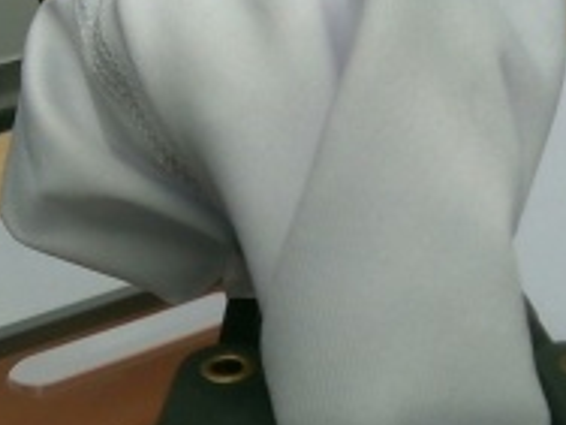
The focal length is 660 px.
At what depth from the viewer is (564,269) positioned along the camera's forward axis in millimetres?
321

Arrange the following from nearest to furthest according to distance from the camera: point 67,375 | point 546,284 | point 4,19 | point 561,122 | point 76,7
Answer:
point 76,7
point 67,375
point 546,284
point 561,122
point 4,19

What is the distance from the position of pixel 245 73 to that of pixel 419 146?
24mm

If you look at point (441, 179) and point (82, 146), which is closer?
point (441, 179)

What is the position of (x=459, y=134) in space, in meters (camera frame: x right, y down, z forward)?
(0.020, -0.009, 0.073)

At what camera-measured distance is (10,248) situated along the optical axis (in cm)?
34.7

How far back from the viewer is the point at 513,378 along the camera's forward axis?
0.067 metres

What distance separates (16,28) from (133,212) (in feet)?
4.572

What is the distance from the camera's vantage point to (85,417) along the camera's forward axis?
0.818 feet

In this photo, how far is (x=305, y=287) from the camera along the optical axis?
0.070m

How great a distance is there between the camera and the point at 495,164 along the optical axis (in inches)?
2.92

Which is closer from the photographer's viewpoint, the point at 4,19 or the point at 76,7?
the point at 76,7

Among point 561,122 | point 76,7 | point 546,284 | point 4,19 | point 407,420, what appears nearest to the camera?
point 407,420

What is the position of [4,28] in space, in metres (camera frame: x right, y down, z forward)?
(-0.556, -0.368, 1.329)

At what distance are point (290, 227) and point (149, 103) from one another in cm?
2.7

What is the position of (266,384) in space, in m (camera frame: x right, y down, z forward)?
(-0.002, 0.020, 0.078)

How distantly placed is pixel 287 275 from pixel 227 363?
0.018 m

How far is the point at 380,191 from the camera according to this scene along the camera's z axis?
0.232 feet

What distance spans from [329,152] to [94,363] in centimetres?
20.7

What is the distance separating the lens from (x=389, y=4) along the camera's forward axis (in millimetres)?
75

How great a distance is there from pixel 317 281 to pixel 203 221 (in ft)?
0.100

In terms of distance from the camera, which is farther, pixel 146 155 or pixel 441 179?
pixel 146 155

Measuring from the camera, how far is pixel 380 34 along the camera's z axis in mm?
74
